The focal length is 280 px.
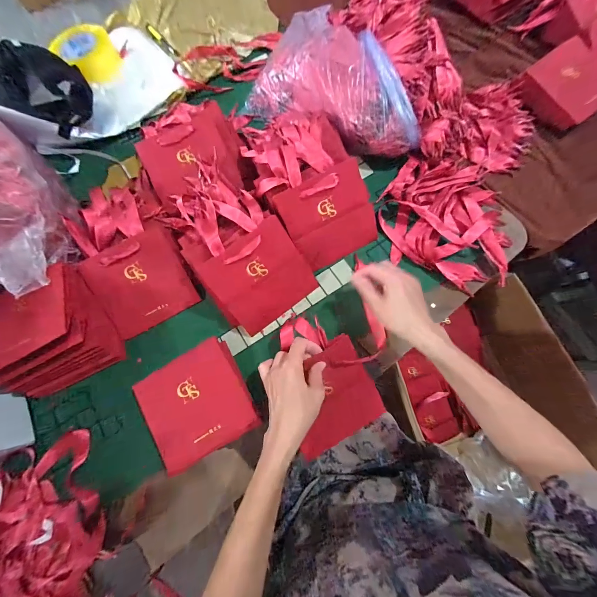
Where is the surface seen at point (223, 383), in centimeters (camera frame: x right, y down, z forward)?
(-11.1, 12.6, 41.8)

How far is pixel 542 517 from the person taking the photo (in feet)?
0.982

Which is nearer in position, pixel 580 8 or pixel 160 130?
pixel 160 130

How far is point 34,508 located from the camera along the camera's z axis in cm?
38.4

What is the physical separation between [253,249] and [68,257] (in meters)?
0.301

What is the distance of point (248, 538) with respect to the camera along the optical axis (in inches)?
11.67

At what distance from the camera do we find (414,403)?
836 mm

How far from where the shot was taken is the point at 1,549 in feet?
1.205

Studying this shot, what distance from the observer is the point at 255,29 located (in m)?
0.656

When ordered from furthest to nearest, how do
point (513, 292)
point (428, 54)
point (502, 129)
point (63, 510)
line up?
point (513, 292), point (502, 129), point (428, 54), point (63, 510)

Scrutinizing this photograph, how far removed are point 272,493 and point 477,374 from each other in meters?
0.270

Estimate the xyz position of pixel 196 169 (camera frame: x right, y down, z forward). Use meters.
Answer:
(-0.175, -0.220, 0.483)

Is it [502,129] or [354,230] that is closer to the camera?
[354,230]

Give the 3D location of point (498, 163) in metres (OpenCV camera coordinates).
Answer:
(0.370, -0.250, 0.523)

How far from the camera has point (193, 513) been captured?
0.399 m

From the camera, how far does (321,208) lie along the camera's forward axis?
0.441 m

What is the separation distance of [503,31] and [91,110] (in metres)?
0.904

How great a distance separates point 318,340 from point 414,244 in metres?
0.221

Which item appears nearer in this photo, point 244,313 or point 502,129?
point 244,313

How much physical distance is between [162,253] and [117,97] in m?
0.392

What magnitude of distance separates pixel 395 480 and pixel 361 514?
0.405 feet

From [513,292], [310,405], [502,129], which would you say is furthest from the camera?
[513,292]

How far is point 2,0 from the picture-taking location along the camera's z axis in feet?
4.504
